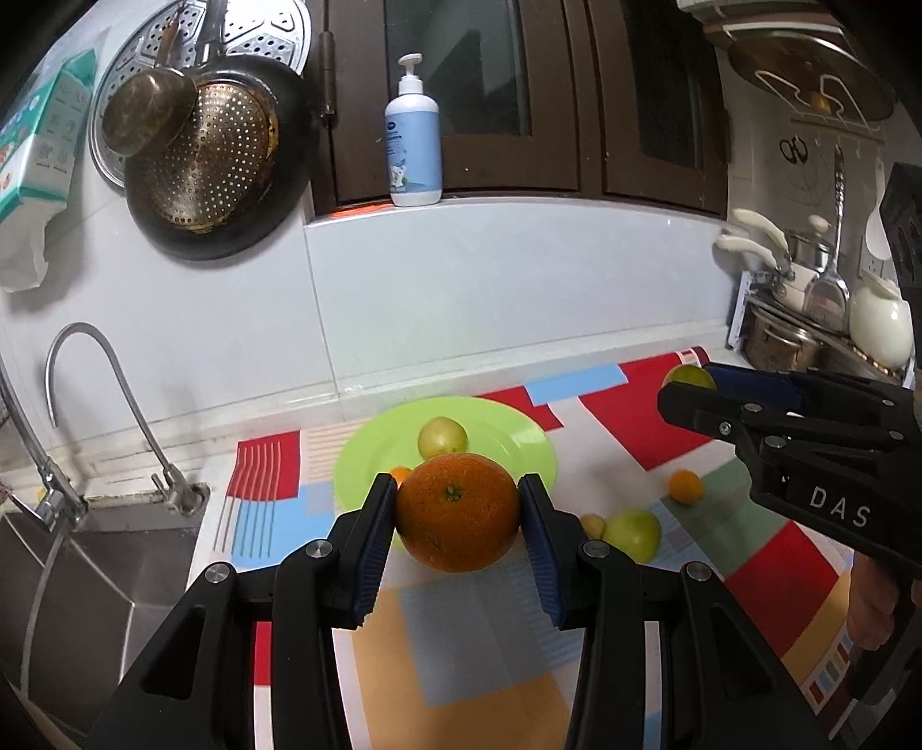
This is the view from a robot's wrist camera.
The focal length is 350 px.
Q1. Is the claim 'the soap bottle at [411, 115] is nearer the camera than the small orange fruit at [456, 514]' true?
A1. No.

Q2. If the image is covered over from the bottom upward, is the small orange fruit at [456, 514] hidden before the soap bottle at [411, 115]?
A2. Yes.

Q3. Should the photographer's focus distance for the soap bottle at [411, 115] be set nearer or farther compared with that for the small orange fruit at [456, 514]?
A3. Farther.

